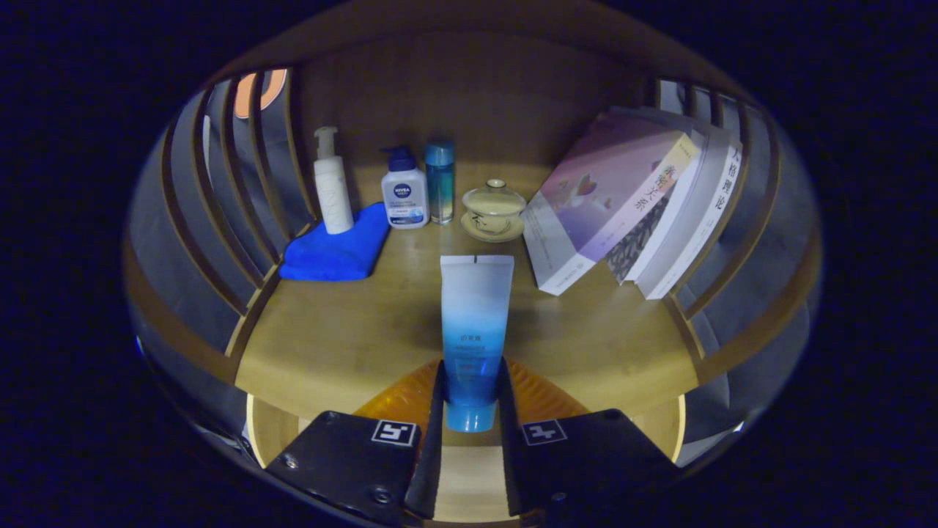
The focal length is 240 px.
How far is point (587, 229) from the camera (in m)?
0.20
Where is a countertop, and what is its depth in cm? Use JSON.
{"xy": [329, 344], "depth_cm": 18.3}
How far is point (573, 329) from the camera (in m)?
0.21
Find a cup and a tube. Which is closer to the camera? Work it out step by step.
Cup: at (492, 210), depth ≈ 27.2 cm
Tube: at (475, 323), depth ≈ 11.2 cm
Compare the depths: 11.2 < 27.2
Closer: tube
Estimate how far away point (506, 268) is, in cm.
11.0
